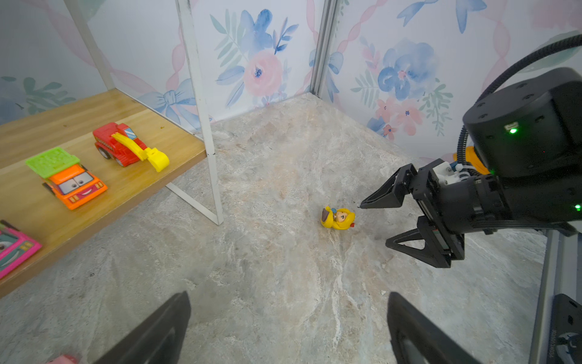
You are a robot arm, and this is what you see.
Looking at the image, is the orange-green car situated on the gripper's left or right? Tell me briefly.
Confirmed: left.
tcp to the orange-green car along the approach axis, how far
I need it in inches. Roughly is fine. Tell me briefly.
About 4 inches, forward only.
